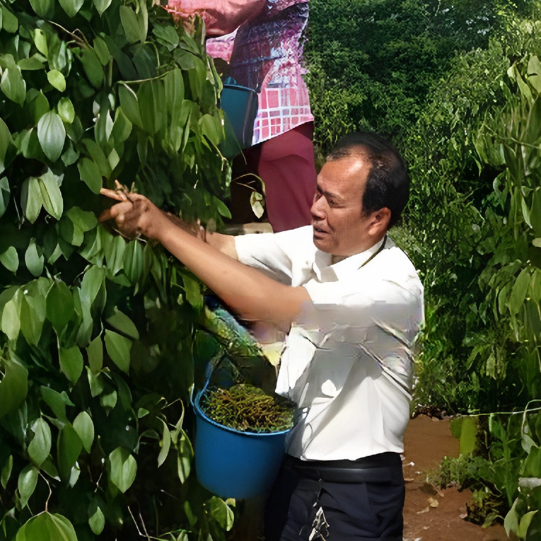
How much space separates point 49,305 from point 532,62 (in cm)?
122

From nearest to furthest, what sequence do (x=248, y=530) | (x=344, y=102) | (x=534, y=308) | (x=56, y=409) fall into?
(x=56, y=409) < (x=534, y=308) < (x=248, y=530) < (x=344, y=102)

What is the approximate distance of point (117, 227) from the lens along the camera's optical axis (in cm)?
155

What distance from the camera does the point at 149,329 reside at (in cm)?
166

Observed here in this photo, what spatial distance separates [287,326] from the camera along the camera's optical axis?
6.46 ft

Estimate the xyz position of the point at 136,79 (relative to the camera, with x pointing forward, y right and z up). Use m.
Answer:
(1.58, -0.25, 0.36)

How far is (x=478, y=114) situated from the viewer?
4.83m

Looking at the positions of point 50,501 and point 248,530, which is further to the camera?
point 248,530

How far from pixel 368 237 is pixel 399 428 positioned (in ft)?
1.78

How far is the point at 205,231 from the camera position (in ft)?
6.23

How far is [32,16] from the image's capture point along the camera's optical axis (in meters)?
1.47

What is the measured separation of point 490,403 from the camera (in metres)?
4.44

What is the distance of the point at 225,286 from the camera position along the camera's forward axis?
170 cm

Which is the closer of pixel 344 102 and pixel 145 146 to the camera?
pixel 145 146

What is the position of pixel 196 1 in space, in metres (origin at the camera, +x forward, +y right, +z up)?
(1.91, -0.16, 0.61)

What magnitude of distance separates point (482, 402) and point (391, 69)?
196 cm

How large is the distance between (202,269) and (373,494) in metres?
0.89

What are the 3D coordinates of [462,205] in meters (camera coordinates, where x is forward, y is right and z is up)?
(4.86, 1.13, 0.38)

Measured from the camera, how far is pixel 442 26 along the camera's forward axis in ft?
12.2

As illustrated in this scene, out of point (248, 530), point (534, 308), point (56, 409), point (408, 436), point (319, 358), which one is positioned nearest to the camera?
point (56, 409)

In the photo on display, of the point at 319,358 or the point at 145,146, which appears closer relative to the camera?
the point at 145,146

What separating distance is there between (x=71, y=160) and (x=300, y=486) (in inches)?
45.8

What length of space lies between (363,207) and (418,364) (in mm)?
3339
